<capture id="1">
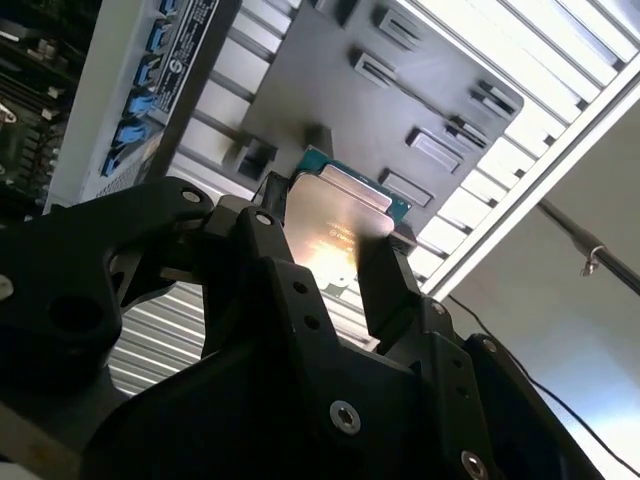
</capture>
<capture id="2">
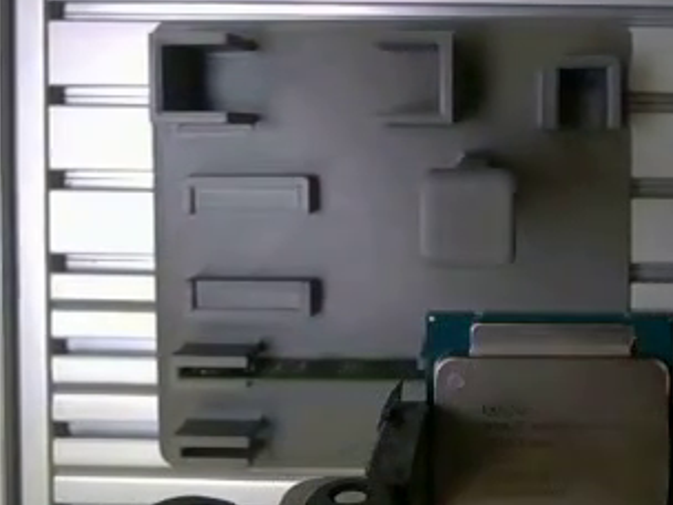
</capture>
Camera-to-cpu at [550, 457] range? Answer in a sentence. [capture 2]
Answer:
I'd say 15.8 centimeters.
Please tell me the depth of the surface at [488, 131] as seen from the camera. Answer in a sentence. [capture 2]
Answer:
It's about 38.9 centimeters away.
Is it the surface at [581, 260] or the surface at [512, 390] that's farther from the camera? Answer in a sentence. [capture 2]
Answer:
The surface at [581, 260] lies farther out.
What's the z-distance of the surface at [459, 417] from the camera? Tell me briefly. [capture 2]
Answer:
Maybe 16.0 centimeters.
